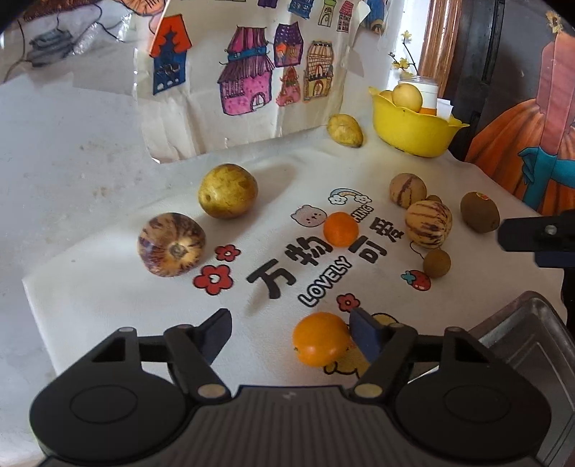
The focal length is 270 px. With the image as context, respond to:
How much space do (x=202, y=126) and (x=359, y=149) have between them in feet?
0.984

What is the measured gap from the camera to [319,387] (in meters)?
0.060

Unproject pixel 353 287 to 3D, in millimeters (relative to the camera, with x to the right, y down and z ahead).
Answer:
(52, 32, 217)

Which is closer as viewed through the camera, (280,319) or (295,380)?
(295,380)

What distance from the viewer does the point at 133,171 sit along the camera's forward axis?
0.231 metres

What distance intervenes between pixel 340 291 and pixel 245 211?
115 mm

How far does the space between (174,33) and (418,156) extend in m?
0.481

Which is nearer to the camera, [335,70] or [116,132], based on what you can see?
[116,132]

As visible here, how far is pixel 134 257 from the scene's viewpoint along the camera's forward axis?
0.207 metres

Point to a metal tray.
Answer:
(521, 341)

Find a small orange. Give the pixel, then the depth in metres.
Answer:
[320, 340], 0.146 metres

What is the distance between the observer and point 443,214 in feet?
0.774

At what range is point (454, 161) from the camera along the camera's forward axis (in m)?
0.509

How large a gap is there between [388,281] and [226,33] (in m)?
0.300

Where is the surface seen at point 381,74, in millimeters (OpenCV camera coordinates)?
(205, -396, 482)

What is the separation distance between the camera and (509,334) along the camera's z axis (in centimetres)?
18.1

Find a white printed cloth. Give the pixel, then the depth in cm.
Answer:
(108, 305), 16.8 cm

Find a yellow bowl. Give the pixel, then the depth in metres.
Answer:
[406,126], 0.420 metres

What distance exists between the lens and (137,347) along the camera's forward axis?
75mm

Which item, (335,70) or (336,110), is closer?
(335,70)

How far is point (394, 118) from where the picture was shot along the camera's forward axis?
42.4cm
